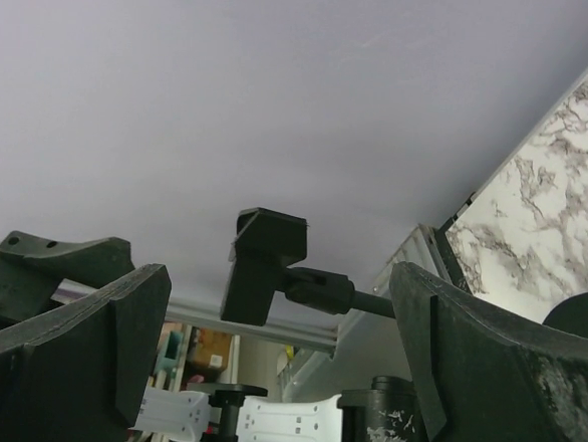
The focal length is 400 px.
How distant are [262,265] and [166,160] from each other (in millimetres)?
354

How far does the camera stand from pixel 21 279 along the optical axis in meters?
0.288

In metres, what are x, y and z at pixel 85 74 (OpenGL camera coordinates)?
(-0.233, 0.163, -0.436)

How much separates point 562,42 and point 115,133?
521 mm

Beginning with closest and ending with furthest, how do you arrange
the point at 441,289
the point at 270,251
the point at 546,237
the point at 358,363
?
the point at 441,289, the point at 270,251, the point at 546,237, the point at 358,363

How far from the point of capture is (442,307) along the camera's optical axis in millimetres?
99

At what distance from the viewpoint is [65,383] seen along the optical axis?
8.1 centimetres

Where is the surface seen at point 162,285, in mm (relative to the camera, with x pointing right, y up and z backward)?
(-46, -23, -139)

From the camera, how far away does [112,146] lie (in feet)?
1.639

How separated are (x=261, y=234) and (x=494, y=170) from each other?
0.438 metres

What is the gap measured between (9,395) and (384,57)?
44.0 centimetres

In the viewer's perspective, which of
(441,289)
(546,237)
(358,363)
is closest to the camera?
(441,289)

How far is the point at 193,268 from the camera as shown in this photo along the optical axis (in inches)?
25.94

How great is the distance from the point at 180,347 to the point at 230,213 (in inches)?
81.06

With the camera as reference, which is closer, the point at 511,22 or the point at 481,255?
the point at 511,22

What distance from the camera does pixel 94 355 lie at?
93 mm

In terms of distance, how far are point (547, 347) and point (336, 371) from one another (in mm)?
703

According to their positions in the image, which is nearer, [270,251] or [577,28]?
[270,251]

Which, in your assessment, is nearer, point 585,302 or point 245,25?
point 585,302

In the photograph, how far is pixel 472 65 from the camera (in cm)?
43.2

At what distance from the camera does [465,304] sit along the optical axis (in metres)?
0.095

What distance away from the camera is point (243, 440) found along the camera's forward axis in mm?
494

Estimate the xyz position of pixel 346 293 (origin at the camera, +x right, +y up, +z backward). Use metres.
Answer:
(0.032, -0.044, -0.239)
